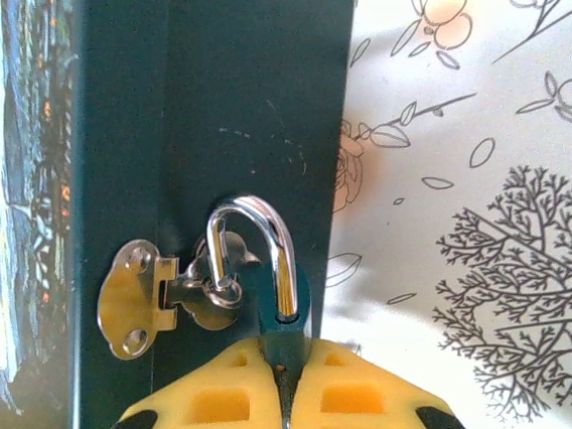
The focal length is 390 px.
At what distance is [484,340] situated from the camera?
92 mm

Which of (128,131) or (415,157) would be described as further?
(415,157)

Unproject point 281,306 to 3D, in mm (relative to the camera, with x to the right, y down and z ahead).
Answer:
(-1, 18, 78)

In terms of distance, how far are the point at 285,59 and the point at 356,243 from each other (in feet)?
0.18

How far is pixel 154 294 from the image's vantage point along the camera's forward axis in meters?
0.08

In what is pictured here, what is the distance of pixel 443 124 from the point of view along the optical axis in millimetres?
96

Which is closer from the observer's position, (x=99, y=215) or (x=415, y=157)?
(x=99, y=215)

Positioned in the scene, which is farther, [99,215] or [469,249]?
[469,249]

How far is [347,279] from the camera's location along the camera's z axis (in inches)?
4.62

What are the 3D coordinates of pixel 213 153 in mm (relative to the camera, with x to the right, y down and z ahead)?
(-16, -13, 86)

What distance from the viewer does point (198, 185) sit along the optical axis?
0.08 metres

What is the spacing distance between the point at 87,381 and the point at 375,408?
0.173ft

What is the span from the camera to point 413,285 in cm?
10.3

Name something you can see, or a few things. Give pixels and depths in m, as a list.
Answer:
- hasp (172, 296): 0.080 m
- box (249, 93): 0.090 m

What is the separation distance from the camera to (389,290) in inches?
4.26

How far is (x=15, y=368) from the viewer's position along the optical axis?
99 millimetres

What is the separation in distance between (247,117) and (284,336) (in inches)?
1.94

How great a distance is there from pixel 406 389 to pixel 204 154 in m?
0.06
